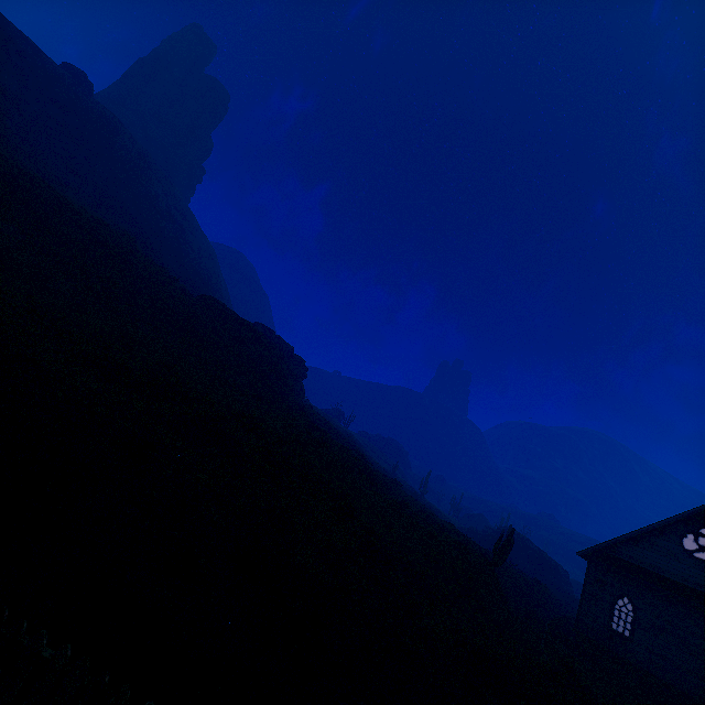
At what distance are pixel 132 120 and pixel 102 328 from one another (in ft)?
185

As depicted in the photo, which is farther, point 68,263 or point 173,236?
point 173,236

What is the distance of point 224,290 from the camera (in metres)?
71.2

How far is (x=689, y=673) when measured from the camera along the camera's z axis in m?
17.4

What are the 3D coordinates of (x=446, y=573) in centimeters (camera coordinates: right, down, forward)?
(462, 1084, 1730)

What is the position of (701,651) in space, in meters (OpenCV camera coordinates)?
(17.29, 14.83, 17.48)

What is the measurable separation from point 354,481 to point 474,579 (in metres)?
7.84

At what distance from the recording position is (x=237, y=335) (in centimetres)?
3378

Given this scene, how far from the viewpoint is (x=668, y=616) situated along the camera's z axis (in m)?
18.7

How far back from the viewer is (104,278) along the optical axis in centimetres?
2273

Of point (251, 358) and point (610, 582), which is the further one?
point (251, 358)

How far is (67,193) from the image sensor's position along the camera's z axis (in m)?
31.6

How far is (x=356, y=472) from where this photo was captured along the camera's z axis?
937 inches

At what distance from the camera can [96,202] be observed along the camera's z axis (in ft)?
118

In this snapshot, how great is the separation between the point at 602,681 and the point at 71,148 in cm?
5673

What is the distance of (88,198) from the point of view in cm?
3516

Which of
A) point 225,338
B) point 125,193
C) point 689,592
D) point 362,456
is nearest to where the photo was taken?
point 689,592

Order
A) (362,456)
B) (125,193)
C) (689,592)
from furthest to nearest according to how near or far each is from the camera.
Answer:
(125,193), (362,456), (689,592)

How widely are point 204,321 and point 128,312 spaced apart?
27.2 ft

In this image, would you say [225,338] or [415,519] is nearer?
[415,519]

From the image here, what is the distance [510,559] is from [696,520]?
30869 millimetres

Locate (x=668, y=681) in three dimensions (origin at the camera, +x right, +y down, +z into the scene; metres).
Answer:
(15.81, 16.47, 17.66)

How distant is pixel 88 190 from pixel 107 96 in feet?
99.8
